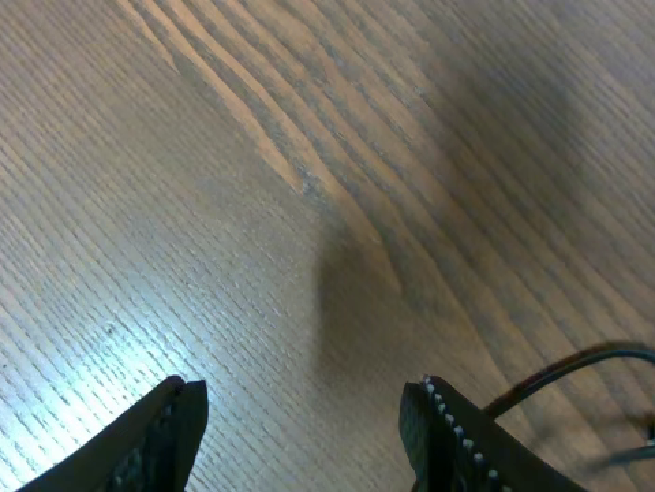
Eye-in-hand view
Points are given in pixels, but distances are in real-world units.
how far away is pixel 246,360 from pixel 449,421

11.7 centimetres.

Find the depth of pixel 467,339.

19.1 centimetres.

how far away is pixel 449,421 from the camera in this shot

8.0 centimetres.

